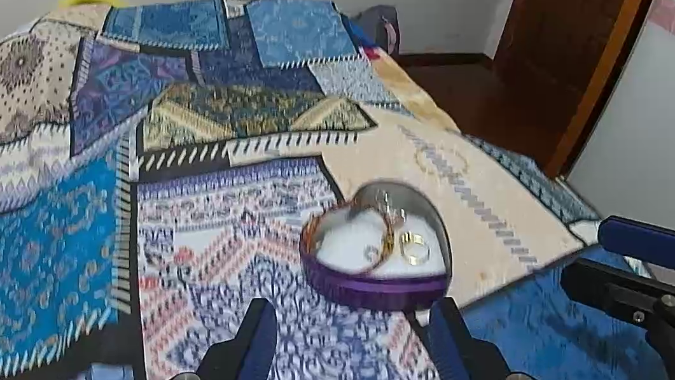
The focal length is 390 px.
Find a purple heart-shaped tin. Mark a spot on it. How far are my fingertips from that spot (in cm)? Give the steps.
Where the fingertips would meet: at (353, 312), depth ≈ 13.1 cm
Purple heart-shaped tin: at (375, 289), depth ≈ 23.3 cm
Ahead = object depth - fingertip depth = 23.3 - 13.1 = 10.2 cm
Right of the fingertips ≈ 1.3 cm
Down from the fingertips ≈ 1.3 cm
Distance = √(ahead² + right² + down²) = √(10.2² + 1.3² + 1.3²) = 10.4 cm
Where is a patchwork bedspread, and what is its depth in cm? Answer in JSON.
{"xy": [55, 245], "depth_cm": 25.6}
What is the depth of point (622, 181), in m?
1.03
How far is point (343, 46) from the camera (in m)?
0.72
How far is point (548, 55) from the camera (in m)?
1.73
